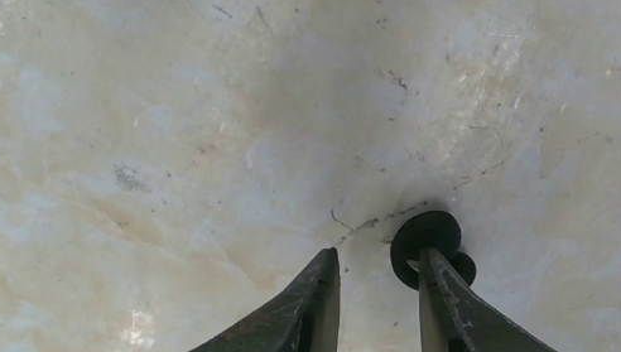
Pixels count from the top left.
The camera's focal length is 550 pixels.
what depth is the point at [140, 181] at
Measure in meters. Just the number.
=> 0.160
What's the depth to the point at [143, 303] (meters)? Just the number.
=> 0.174
How far away does the point at [213, 268] sit from the point where this was shot (meters)? Just the number.
=> 0.168
How far is the point at [136, 297] from me, looking through this camera (meters)? Just the number.
=> 0.174
